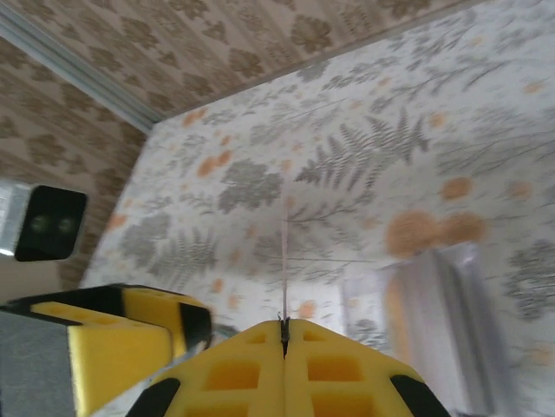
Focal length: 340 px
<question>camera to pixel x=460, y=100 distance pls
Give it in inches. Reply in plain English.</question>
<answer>Seen from the camera, pixel x=460, y=100 lies at a depth of 12.8 in.</answer>
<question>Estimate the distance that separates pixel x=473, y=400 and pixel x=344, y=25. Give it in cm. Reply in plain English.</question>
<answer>The Euclidean distance from pixel x=473, y=400 to pixel x=344, y=25 measures 46.9 cm.</answer>
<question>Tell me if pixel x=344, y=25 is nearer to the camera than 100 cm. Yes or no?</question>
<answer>yes</answer>
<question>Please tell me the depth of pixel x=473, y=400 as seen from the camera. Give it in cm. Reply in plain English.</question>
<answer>From where the picture was taken, pixel x=473, y=400 is about 15.8 cm away.</answer>
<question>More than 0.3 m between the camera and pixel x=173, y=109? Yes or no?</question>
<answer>yes</answer>
